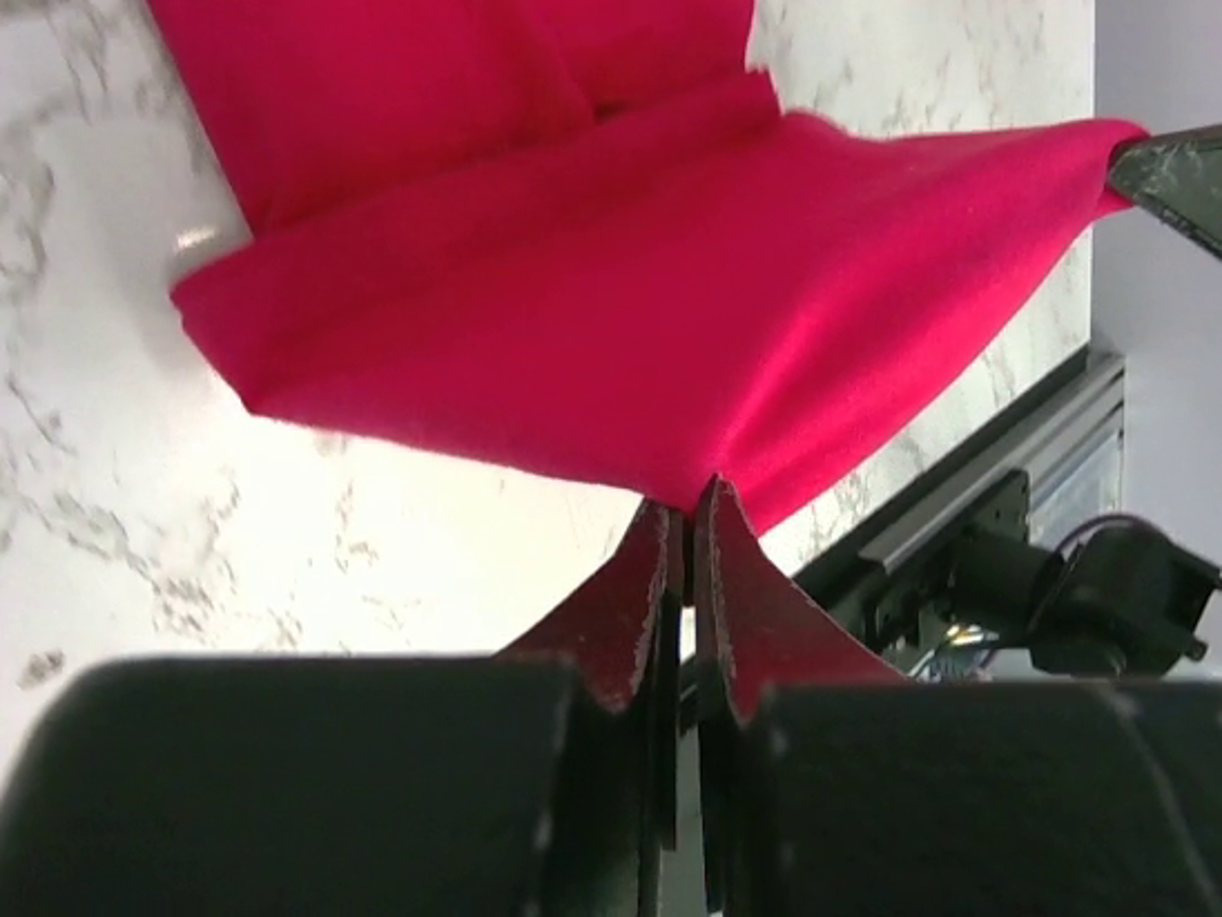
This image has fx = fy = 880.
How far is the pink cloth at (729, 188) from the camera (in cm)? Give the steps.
Real size ≈ 25.4 cm
Edge pixels: (235, 188), (1102, 188)
Size in the image = 1102 - 235 = 867 px
Distance from the camera = focal length · real size / size in the image = 880 · 25.4 / 867 = 25.8 cm
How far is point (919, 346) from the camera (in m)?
0.198
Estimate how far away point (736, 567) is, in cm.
9.9
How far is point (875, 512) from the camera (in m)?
0.523
